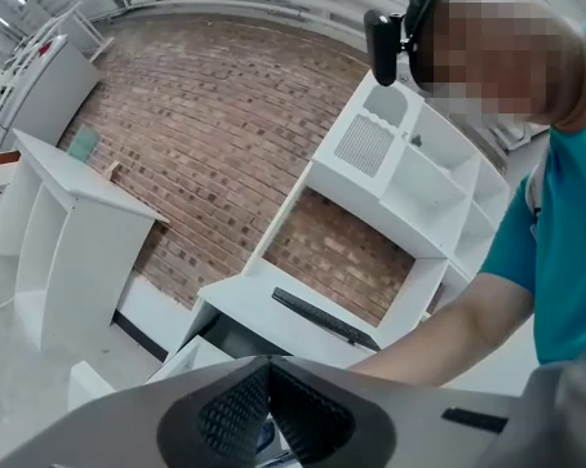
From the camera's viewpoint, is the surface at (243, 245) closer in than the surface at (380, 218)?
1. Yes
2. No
2
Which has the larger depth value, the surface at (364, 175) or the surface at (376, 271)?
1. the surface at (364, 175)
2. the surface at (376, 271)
2
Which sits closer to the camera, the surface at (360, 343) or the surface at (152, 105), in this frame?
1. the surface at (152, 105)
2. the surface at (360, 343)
2
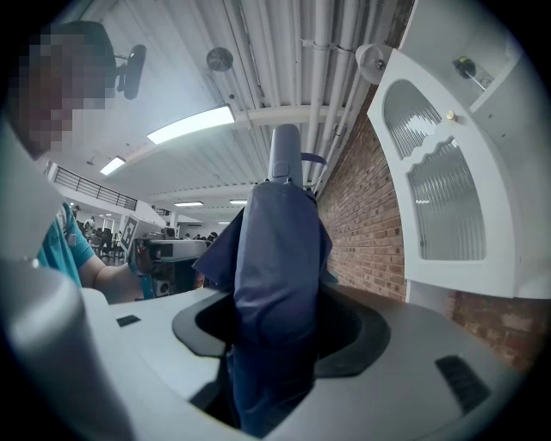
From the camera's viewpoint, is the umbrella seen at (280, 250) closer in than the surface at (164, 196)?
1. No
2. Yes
2
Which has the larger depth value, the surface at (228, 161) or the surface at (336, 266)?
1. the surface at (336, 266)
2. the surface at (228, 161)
2
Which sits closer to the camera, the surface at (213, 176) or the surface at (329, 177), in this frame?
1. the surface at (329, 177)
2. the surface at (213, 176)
1
